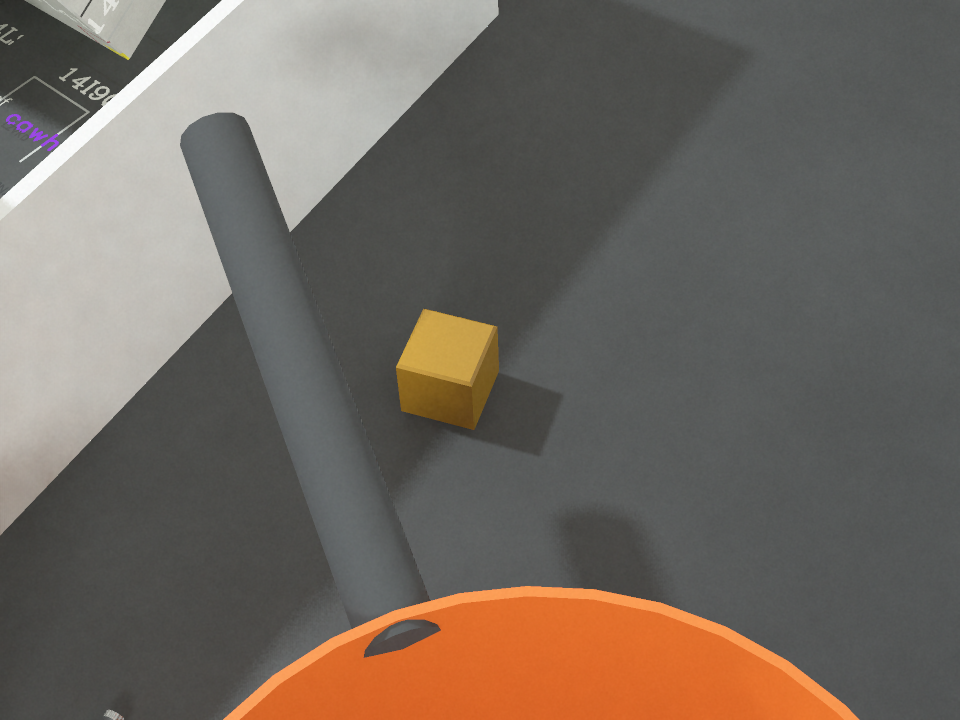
[request] Along the viewing direction, how far away is point (565,706)? (Unit: m)
[reply] 0.457
[request] How far off is the block at (448,368) from whoever took this picture? (Unit: m)
[reply] 0.566
[request] Given point (48,405) and point (770,11), return the one farther from the camera.
[reply] point (770,11)
[request] Looking at this photo, what's the depth of point (769,623)? (Unit: m)
[reply] 0.532
[request] What's the range from the camera to point (782,507)? (Unit: m)
[reply] 0.560
[request] Distance of point (575,514) from camera < 0.92 metres? (Y/N)
[reply] Y.
